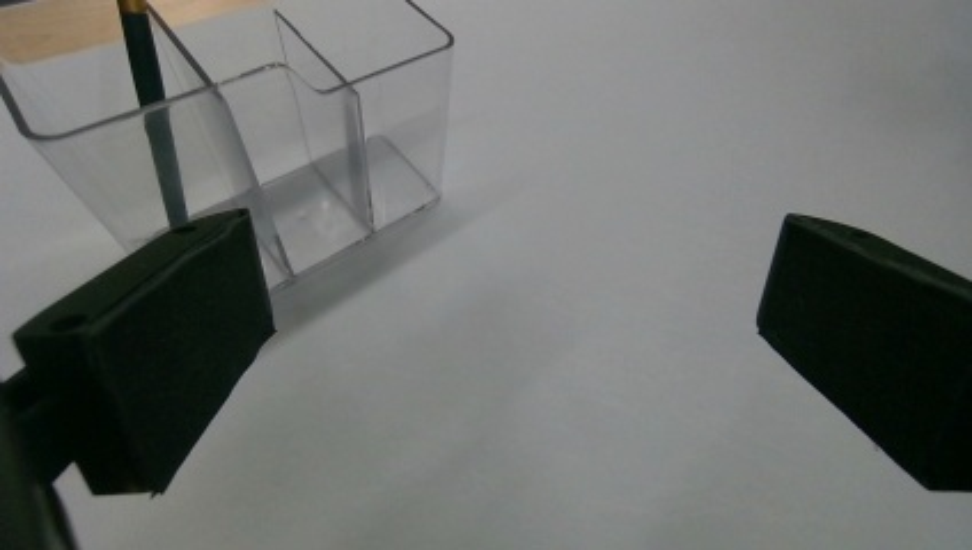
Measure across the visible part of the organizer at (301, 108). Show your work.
True size ≈ 13.6 cm
Edges: (33, 144), (443, 144)
Apparent size = 443 - 33 = 410 px
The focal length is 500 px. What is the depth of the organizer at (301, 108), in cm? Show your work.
Depth = focal length × true size / apparent size = 500 × 13.6 / 410 = 16.6 cm
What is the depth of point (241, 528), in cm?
16.4
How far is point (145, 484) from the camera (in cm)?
6.0
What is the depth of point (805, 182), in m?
0.289
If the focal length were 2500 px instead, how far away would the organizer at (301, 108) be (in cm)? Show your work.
Depth = focal length × true size / apparent size = 2500 × 13.6 / 410 = 82.9 cm
